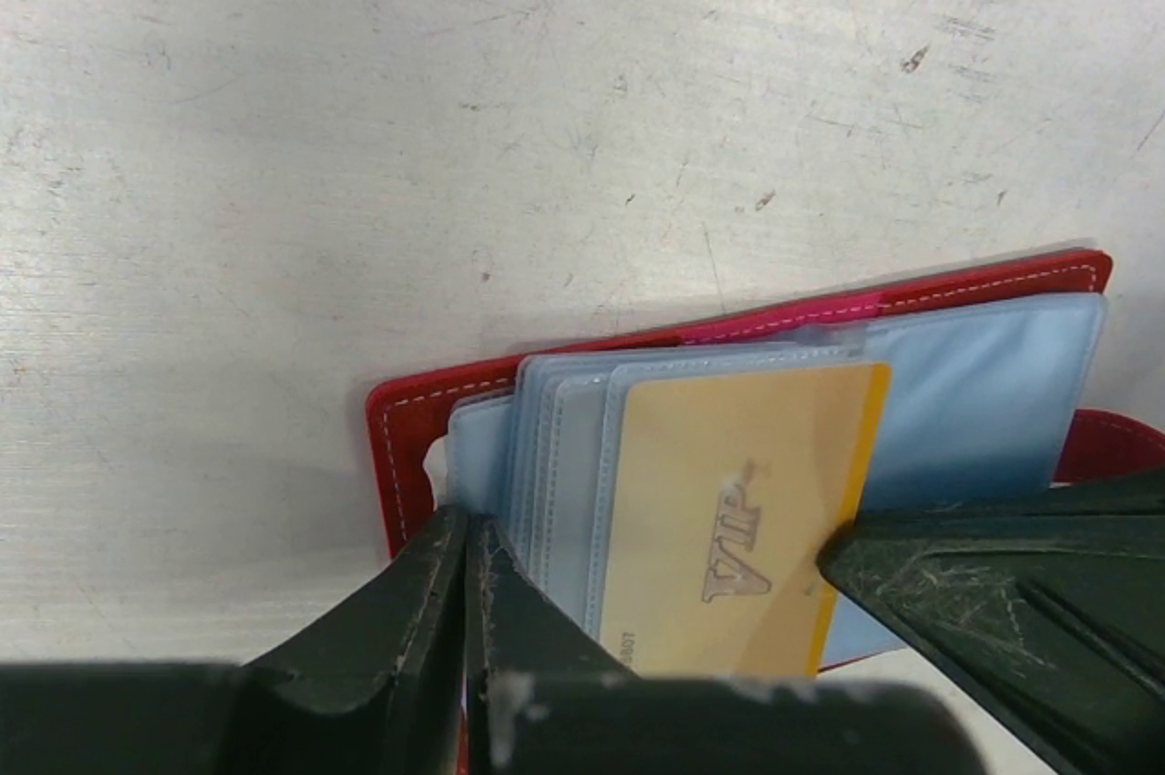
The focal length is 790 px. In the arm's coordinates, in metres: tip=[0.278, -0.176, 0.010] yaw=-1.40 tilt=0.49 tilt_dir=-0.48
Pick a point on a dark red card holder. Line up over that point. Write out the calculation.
Dark red card holder: pixel (1114, 445)
Spot straight below the gripper: (458, 510)
Gap right in the image ≈ 0.165 m
Gap up in the image ≈ -0.007 m, after correcting for the viewing angle (in raw pixels, the point is above the landing spot)
Image right, in the arm's axes = (cos(yaw), sin(yaw)) = (cos(-1.40), sin(-1.40)) = (0.170, -0.985)
Image up, in the arm's axes = (-sin(yaw), cos(yaw)) = (0.985, 0.170)
Move = gap right × image right + gap up × image up = 0.165 × (0.170, -0.985) + (-0.007) × (0.985, 0.170) = (0.021, -0.164) m
Target = tip + move = (0.278, -0.176) + (0.021, -0.164) = (0.299, -0.340) m
Distance to move = √(0.021² + (-0.164)²) = 0.165 m
Lined up to begin with (within 0.02 m)? 0.165 ≥ 0.02, so no
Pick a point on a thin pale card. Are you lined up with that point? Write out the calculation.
Thin pale card: pixel (747, 445)
Spot straight below the gripper: (458, 510)
Gap right in the image ≈ 0.055 m
Gap up in the image ≈ 0.012 m
Image right, in the arm's axes = (cos(yaw), sin(yaw)) = (cos(-1.40), sin(-1.40)) = (0.170, -0.985)
Image up, in the arm's axes = (-sin(yaw), cos(yaw)) = (0.985, 0.170)
Move = gap right × image right + gap up × image up = 0.055 × (0.170, -0.985) + 0.012 × (0.985, 0.170) = (0.021, -0.052) m
Target = tip + move = (0.278, -0.176) + (0.021, -0.052) = (0.299, -0.228) m
Distance to move = √(0.021² + (-0.052)²) = 0.056 m
Lined up (within 0.02 m)? 0.056 ≥ 0.02, so no
